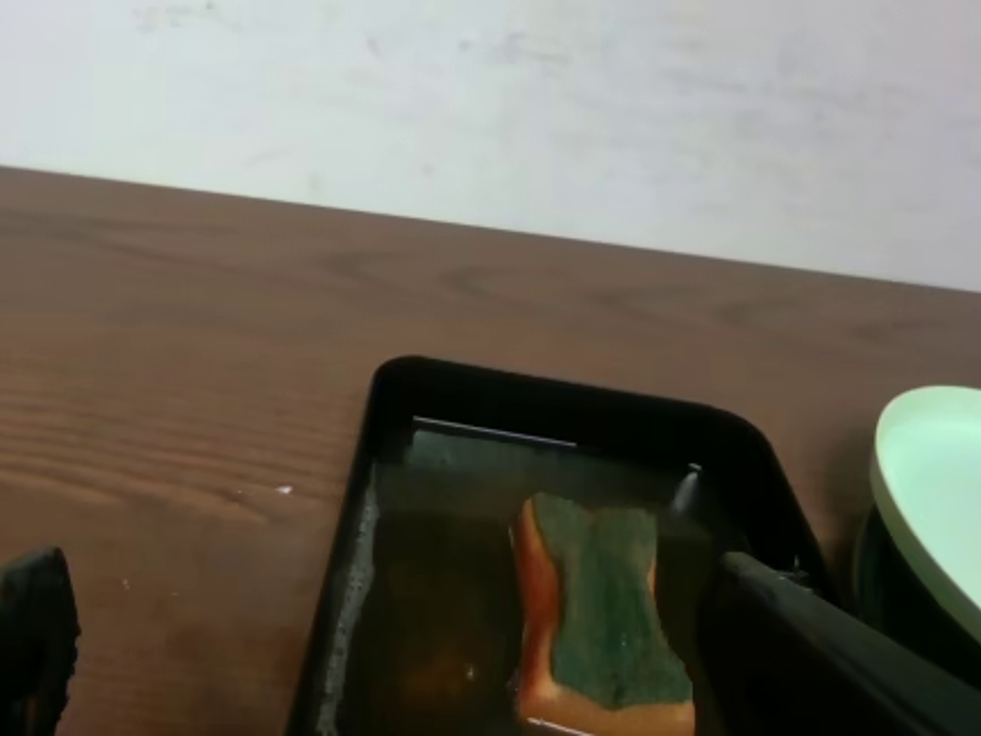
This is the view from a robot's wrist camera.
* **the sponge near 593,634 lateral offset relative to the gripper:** 70 millimetres right.
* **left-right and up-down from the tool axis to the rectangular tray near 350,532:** 17 millimetres left, 142 millimetres down.
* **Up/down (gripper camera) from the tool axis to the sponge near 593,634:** Down.
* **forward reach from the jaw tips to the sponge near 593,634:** 110 millimetres.
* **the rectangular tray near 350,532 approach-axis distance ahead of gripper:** 170 millimetres.
